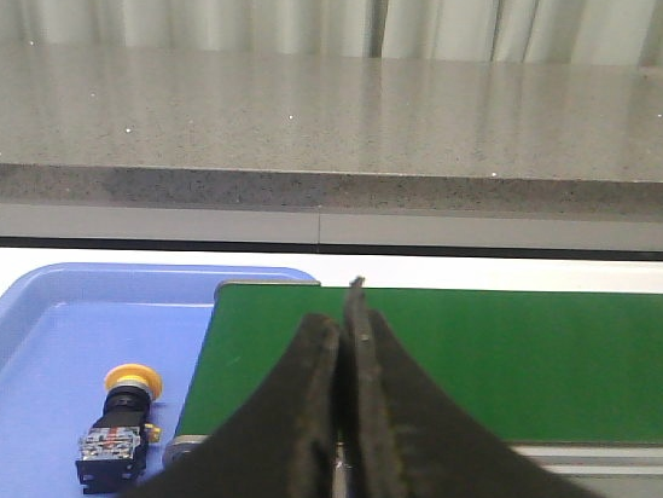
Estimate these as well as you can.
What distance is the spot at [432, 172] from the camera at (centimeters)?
Around 60.7 cm
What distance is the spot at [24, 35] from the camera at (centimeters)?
Around 115.4 cm
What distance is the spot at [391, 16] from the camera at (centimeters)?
Around 111.0 cm
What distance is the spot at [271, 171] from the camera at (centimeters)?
Around 59.6 cm
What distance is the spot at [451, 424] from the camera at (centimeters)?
Around 7.6 cm
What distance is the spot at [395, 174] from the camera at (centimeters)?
Around 59.9 cm
